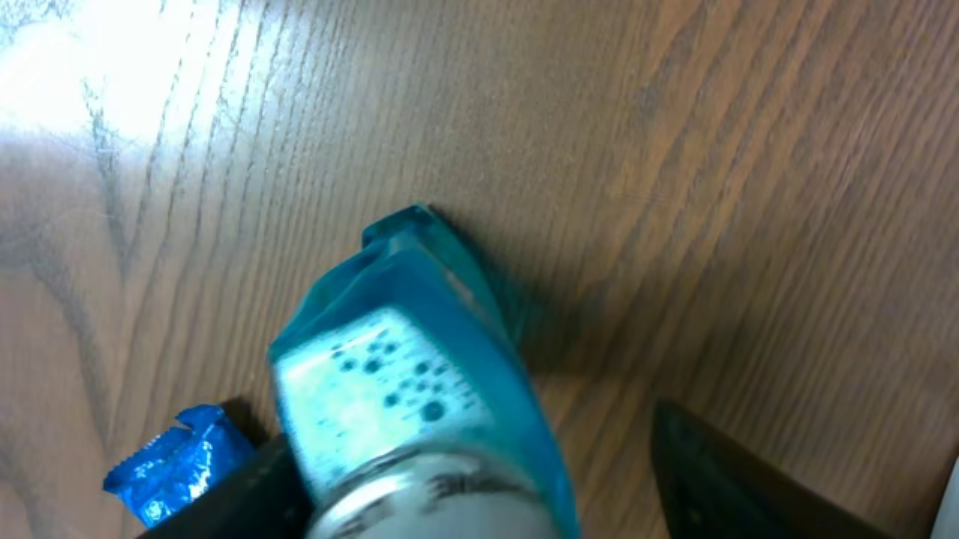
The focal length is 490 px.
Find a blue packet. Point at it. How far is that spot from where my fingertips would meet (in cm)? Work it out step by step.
Where the fingertips would meet: pixel (474, 445), depth ≈ 9.5 cm
Blue packet: pixel (191, 455), depth ≈ 19.0 cm
Ahead = object depth - fingertip depth = 19.0 - 9.5 = 9.5 cm
Right of the fingertips ≈ -11.2 cm
Down from the fingertips ≈ 3.9 cm
Straight-line distance = √(ahead² + right² + down²) = √(9.5² + (-11.2)² + 3.9²) = 15.2 cm
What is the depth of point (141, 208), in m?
0.190
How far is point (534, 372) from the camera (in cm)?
21.0
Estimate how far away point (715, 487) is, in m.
0.070
